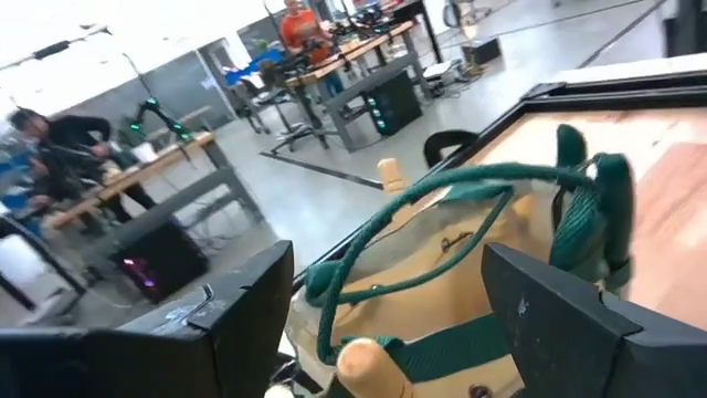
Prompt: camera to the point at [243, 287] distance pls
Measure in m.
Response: Approximately 0.074 m.

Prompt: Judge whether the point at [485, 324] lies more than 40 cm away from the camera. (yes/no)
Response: No.

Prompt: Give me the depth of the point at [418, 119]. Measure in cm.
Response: Estimated at 371.2 cm.

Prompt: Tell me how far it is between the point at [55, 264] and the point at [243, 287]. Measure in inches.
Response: Approximately 140.2 in.

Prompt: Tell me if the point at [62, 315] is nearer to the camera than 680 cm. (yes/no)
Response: Yes.

